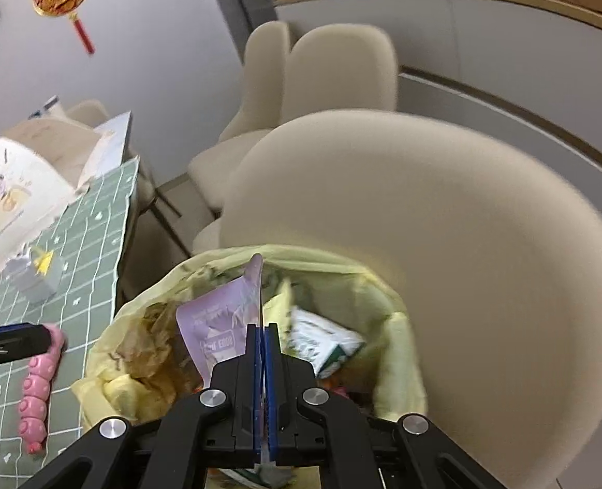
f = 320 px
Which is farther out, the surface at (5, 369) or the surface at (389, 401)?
surface at (5, 369)
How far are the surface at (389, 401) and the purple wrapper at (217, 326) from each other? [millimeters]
106
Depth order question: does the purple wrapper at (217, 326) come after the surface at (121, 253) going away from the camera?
no
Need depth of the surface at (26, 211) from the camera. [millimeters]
479
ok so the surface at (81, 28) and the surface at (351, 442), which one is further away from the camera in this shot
surface at (81, 28)
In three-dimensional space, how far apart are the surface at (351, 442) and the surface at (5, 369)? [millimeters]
445
